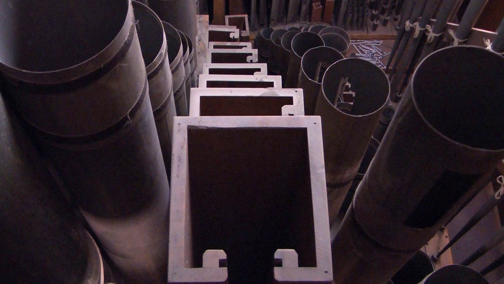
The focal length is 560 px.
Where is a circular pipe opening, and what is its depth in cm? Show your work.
Position in the image: (360, 83)
Endpoints: (325, 71), (387, 97)
Size in the image = √((387 − 325)² + (97 − 71)²) = 67 px
Physical size ≈ 13.9 cm
Distance from the camera = focal length × physical size ÷ size in the image = 560 × 13.9 ÷ 67 = 116.2 cm
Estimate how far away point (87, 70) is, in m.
0.666
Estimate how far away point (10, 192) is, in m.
0.688
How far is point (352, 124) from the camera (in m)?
1.007
